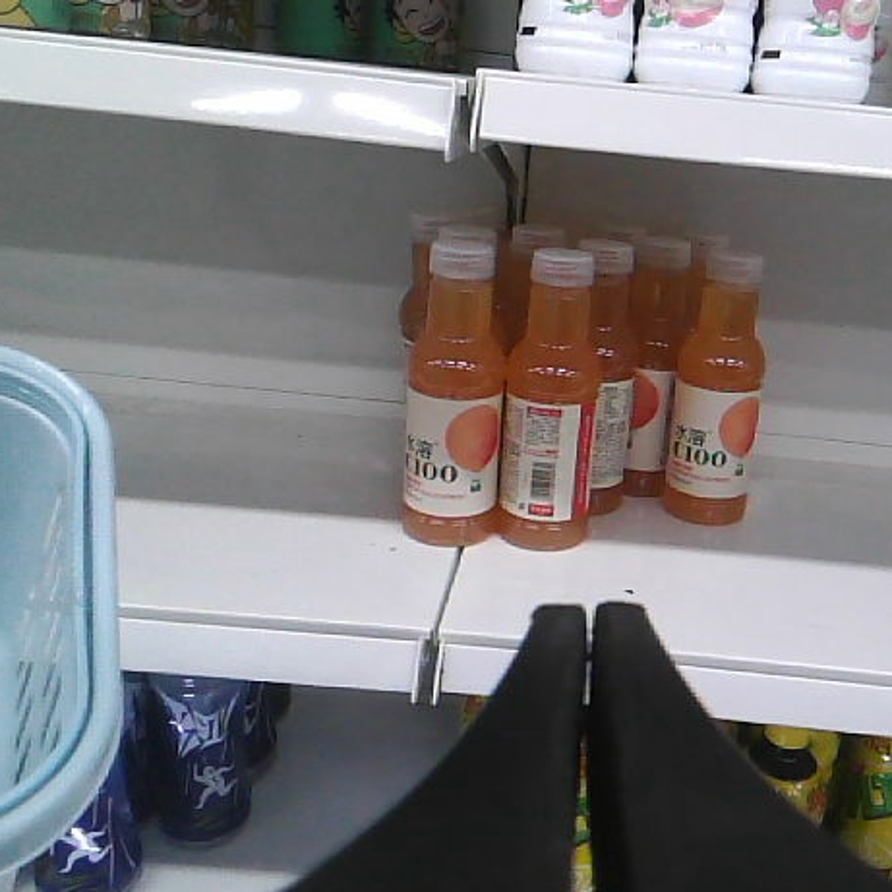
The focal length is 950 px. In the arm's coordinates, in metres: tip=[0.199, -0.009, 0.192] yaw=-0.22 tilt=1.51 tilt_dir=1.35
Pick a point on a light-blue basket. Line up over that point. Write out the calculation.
Light-blue basket: pixel (43, 449)
Where the gripper would land: below the picture
Gap right in the picture ~ -0.159 m
Gap up in the picture ~ 0.172 m
Picture right, in the arm's axes = (cos(yaw), sin(yaw)) = (cos(-0.22), sin(-0.22)) = (0.976, -0.218)
Picture up, in the arm's axes = (-sin(yaw), cos(yaw)) = (0.218, 0.976)
Move = gap right * picture right + gap up * picture up = -0.159 * (0.976, -0.218) + 0.172 * (0.218, 0.976) = (-0.118, 0.203) m
Target = tip + move = (0.199, -0.009) + (-0.118, 0.203) = (0.081, 0.194) m
Length of the move = sqrt((-0.118)**2 + 0.203**2) = 0.235 m
Already lined up (within 0.02 m)? 0.235 >= 0.02, so no
